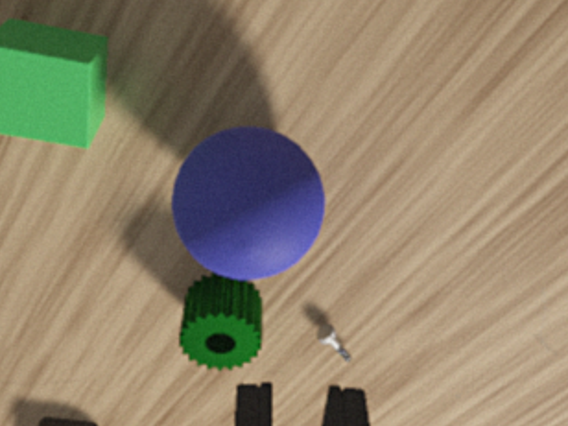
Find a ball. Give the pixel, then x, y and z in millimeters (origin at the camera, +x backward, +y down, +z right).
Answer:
(248,203), at (-129, -2, -8)

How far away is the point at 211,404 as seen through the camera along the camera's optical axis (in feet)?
0.751

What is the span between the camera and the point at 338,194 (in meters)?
0.172

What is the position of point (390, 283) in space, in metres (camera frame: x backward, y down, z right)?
(-0.194, 0.024, 0.035)

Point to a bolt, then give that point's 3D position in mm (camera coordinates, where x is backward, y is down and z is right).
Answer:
(329, 336), at (-198, 43, 15)

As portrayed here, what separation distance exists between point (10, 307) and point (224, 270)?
100 millimetres

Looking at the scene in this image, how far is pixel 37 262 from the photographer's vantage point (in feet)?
0.603

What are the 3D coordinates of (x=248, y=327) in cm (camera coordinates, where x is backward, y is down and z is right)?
(-17.6, 3.5, -1.1)

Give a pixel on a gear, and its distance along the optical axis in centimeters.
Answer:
(225, 314), 17.5 centimeters

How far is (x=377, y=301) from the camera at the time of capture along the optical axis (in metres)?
0.198

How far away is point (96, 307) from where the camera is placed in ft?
0.643

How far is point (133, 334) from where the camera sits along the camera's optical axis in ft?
0.670

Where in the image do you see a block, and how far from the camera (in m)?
[45, 82], 0.129 m

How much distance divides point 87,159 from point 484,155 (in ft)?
0.373

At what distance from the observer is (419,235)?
18.2cm

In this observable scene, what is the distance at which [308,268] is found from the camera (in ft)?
0.619
